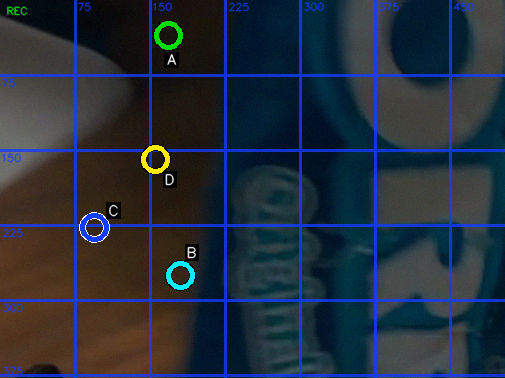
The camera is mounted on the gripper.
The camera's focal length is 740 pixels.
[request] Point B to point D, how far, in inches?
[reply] About 0.8 in
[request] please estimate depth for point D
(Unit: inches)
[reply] About 5.1 in
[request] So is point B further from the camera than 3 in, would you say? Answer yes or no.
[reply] Yes
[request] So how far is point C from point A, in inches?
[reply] About 1.4 in
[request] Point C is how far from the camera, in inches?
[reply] About 5.3 in
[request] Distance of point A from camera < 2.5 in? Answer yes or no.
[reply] No
